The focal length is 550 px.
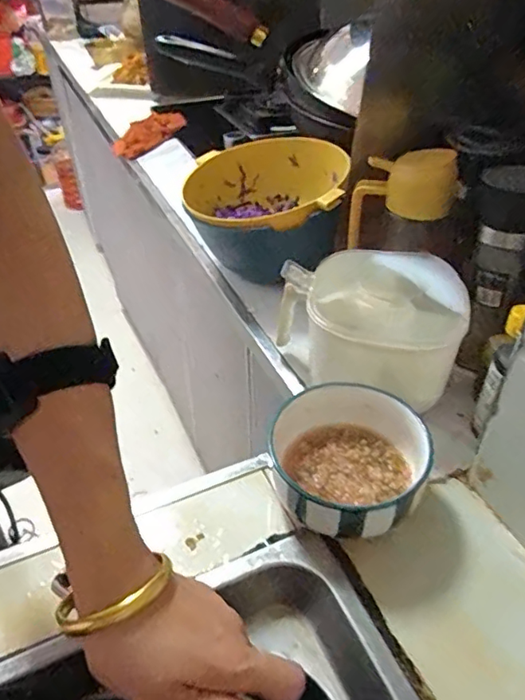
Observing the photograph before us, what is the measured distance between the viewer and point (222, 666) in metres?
0.275

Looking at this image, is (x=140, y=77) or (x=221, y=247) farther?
(x=140, y=77)

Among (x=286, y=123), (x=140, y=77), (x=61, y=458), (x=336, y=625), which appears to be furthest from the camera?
(x=140, y=77)

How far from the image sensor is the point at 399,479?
424 mm

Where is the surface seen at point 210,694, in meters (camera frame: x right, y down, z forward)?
(-0.025, 0.170, 0.270)

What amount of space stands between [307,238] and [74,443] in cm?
40.3

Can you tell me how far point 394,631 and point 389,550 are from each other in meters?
0.055

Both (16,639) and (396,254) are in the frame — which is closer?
(16,639)

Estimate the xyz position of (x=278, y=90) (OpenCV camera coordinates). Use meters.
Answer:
(0.031, -0.499, 1.053)

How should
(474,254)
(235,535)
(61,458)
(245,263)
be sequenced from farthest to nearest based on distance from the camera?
(245,263)
(474,254)
(235,535)
(61,458)

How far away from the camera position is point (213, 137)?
114.9 cm

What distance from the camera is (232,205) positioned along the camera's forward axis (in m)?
0.727

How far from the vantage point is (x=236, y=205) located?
0.728 metres

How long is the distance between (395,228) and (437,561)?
31.8 centimetres

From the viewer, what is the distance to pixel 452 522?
1.365 ft

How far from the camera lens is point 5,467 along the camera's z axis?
12.41 inches

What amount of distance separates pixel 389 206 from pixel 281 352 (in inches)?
7.20

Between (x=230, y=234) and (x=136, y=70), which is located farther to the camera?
(x=136, y=70)

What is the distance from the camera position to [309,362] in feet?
1.809

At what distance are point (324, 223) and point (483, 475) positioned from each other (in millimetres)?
310

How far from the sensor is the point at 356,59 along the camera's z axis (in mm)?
754

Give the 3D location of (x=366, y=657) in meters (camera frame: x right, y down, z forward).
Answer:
(0.065, 0.193, 0.343)

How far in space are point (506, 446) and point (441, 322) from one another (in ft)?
0.404
